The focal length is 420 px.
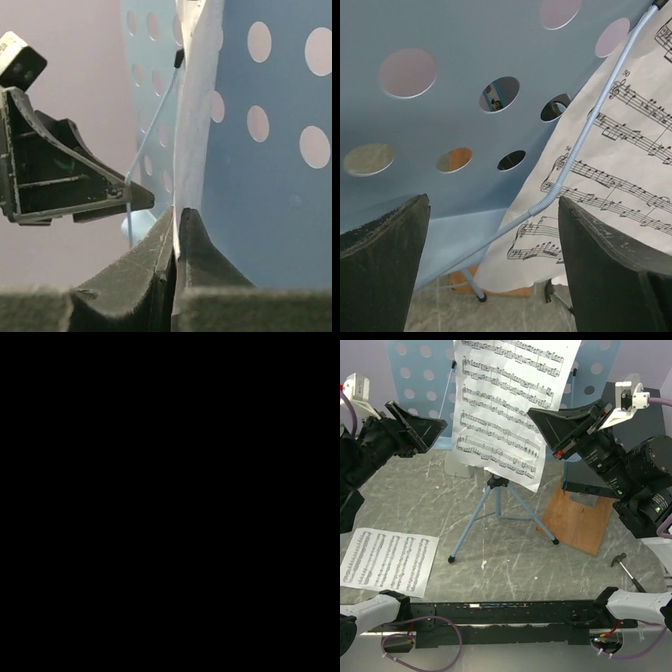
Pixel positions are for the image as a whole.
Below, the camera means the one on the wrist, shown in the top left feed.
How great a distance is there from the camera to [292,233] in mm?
222

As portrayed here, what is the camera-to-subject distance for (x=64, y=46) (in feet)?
2.418

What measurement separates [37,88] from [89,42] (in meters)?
0.121

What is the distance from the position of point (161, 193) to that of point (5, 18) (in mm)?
466

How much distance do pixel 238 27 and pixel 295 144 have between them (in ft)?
0.228

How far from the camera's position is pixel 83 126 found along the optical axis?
78.9cm

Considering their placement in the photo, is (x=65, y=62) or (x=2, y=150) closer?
(x=2, y=150)

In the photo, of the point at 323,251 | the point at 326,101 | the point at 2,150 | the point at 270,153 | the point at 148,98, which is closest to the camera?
the point at 326,101

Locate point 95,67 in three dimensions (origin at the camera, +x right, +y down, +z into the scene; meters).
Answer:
(-0.126, -0.177, 0.772)

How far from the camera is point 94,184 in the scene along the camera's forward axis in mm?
323

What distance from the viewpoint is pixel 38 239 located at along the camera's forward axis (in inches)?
31.77

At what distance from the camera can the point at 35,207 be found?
12.70 inches

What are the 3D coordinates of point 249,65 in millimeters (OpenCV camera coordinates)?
(44, -53, 221)

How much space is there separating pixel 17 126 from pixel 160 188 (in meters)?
0.129

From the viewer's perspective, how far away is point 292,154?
0.206 meters

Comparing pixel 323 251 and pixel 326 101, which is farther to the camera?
pixel 323 251

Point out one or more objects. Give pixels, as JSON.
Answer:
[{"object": "paper", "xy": [197, 77]}]

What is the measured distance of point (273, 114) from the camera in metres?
0.213
